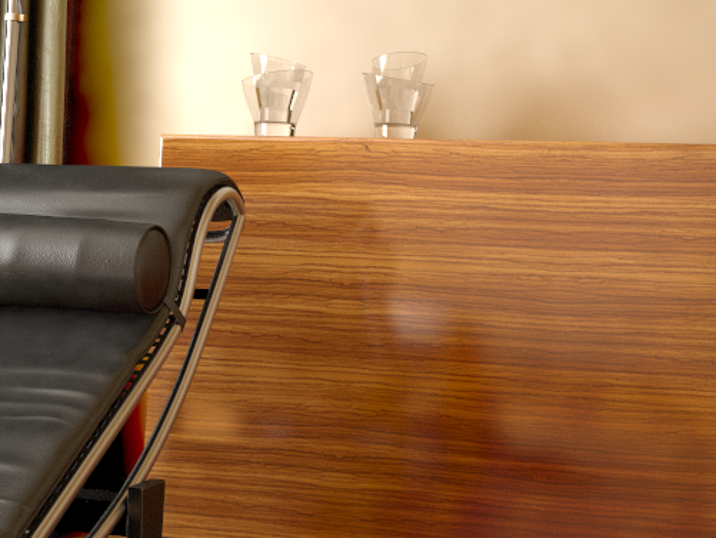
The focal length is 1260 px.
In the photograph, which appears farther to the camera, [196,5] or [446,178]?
[196,5]

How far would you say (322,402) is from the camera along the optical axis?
8.22 ft

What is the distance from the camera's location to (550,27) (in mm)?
2823

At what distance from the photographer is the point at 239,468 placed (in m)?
2.55

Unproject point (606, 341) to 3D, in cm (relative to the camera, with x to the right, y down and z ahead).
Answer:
(46, 13, 236)

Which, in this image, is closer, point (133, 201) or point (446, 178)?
point (133, 201)

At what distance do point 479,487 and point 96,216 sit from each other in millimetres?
924

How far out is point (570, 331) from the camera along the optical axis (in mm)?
2376

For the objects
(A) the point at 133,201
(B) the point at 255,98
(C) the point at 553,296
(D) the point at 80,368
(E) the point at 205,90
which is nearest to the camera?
(D) the point at 80,368

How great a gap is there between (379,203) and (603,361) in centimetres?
52

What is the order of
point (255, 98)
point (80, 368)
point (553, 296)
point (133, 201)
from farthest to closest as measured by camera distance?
point (255, 98) > point (553, 296) > point (133, 201) > point (80, 368)

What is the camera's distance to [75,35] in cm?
314

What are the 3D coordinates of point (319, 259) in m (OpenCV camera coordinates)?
(-0.08, -0.02, 2.51)

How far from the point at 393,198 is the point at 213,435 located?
1.96 feet

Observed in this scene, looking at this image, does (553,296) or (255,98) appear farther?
(255,98)

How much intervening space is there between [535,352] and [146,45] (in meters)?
1.31

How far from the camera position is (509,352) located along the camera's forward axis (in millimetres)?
2408

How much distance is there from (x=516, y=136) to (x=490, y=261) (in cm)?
52

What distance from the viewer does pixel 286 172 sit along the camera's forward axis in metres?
2.53

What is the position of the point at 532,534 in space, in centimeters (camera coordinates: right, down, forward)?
(33, 49, 240)

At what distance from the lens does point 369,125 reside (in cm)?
294

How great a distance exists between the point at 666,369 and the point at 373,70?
2.78 feet

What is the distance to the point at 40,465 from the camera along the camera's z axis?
1.59 meters
